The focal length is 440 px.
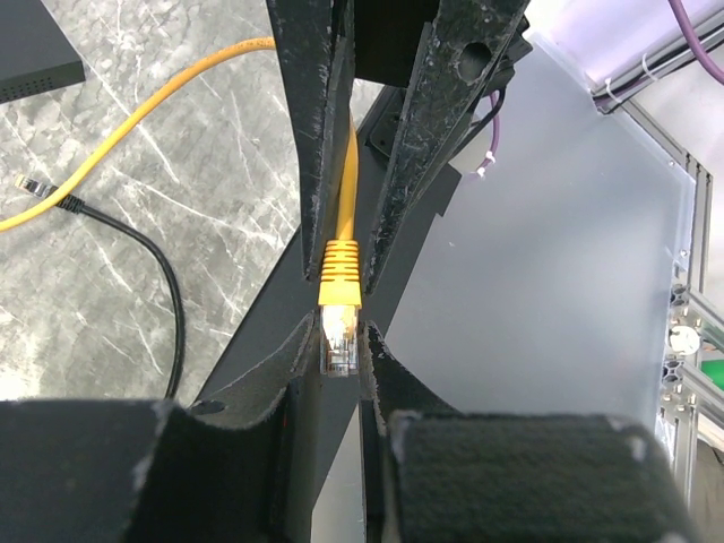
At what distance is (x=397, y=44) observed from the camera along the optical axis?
0.140 metres

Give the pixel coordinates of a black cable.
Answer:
(175, 300)

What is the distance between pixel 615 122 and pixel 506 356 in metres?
0.464

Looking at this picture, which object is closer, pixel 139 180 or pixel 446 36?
pixel 446 36

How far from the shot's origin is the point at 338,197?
140 mm

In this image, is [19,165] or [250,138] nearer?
[19,165]

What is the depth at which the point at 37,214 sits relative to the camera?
305 millimetres

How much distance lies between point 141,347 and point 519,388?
364 millimetres

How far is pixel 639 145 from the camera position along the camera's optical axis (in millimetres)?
704

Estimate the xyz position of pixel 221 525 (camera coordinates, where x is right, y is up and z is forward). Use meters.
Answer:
(-0.016, -0.029, 0.051)

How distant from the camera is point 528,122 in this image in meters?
0.589

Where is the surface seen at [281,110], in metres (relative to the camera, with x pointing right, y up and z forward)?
(-0.076, 0.158, 0.426)

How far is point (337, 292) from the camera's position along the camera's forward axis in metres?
0.138

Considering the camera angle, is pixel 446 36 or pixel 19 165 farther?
pixel 19 165

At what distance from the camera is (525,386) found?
18.52 inches

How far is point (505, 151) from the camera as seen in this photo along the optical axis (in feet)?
1.810

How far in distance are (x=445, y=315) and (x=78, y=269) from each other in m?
0.320

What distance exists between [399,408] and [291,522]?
2.9 cm

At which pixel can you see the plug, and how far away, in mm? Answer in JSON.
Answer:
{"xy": [339, 270], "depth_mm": 139}
